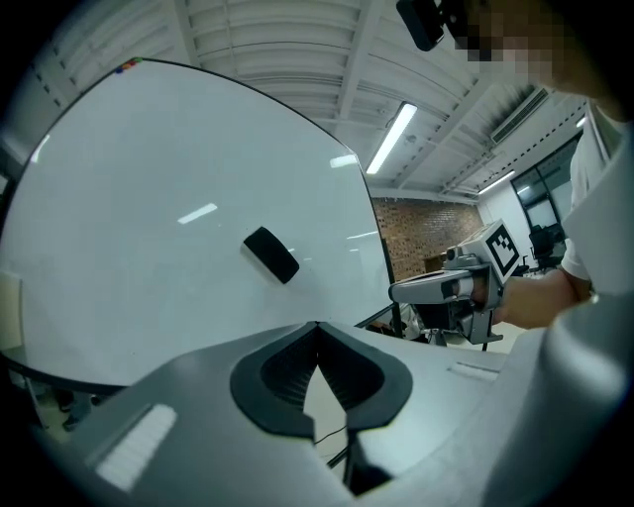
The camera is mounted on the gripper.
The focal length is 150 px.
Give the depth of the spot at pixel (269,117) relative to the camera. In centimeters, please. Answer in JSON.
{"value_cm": 42.7}
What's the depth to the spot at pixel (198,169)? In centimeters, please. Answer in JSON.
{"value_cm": 23.5}
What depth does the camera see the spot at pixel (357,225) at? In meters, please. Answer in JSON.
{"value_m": 0.600}
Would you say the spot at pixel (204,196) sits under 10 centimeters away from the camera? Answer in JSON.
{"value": false}
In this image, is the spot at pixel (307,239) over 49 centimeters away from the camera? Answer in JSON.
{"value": false}
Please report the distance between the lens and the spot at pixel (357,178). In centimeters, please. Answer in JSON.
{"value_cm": 76.3}
